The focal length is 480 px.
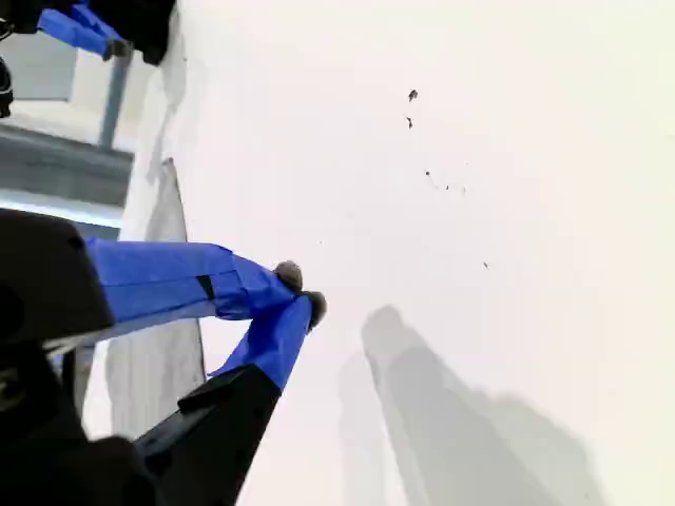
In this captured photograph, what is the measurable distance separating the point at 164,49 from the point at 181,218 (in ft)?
0.988

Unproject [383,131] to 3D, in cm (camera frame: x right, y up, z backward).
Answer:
(1.4, 4.0, -15.9)

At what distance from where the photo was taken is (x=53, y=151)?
7.195 ft

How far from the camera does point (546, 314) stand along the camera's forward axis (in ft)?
0.338

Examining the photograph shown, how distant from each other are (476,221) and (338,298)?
66 millimetres

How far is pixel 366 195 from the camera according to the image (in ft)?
0.537

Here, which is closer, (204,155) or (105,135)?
(204,155)

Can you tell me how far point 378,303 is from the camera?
153 mm

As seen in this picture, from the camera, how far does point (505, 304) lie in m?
0.112

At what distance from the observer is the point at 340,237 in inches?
6.91

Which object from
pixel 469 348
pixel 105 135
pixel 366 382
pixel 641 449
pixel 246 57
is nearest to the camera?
pixel 641 449

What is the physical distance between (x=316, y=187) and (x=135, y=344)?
327mm

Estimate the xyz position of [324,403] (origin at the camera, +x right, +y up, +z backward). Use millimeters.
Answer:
(-6, -55, -173)

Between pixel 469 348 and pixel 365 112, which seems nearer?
pixel 469 348

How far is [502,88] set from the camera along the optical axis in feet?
0.390

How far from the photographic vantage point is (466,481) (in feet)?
0.382

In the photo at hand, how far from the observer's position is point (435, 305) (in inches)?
5.17

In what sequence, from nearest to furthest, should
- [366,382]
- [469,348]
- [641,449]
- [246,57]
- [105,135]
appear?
[641,449], [469,348], [366,382], [246,57], [105,135]

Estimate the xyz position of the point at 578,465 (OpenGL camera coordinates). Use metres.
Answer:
(0.047, -0.042, -0.094)

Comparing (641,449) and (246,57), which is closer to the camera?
(641,449)

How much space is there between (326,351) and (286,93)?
12.9 cm

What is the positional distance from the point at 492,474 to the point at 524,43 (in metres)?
0.102
